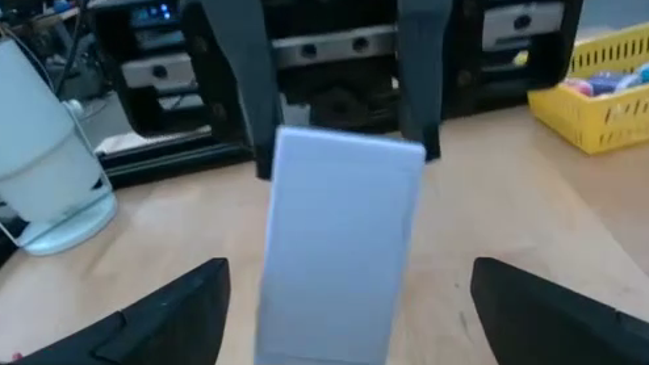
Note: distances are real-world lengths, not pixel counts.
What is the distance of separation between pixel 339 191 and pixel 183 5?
3.59 inches

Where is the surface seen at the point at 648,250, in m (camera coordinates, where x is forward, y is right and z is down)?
(0.264, 0.198, 0.041)

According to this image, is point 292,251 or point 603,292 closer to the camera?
point 292,251

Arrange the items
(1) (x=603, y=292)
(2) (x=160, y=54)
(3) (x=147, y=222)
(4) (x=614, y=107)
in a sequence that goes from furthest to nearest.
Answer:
(3) (x=147, y=222), (4) (x=614, y=107), (1) (x=603, y=292), (2) (x=160, y=54)

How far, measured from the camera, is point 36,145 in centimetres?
37.6

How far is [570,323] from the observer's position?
72 mm

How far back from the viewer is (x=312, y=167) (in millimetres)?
98

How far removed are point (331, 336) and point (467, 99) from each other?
104 millimetres

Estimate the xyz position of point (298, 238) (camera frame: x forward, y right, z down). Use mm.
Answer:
(101, -6, 13)

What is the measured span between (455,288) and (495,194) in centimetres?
10.2

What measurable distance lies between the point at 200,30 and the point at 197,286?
98 millimetres

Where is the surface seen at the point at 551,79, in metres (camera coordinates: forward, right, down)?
(0.173, 0.090, -0.041)

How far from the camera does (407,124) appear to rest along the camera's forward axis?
0.11m

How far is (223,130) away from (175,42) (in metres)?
0.04

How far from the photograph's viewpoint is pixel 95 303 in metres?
0.34

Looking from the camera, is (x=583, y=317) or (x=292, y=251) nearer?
(x=583, y=317)

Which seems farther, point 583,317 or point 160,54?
point 160,54

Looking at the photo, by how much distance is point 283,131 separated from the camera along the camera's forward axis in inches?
3.80

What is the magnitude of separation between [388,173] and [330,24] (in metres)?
0.09

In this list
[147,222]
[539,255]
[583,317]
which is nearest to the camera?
[583,317]

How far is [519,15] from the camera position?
0.16 m

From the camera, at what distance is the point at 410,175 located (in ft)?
0.33

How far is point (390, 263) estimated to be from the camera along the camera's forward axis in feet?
0.34
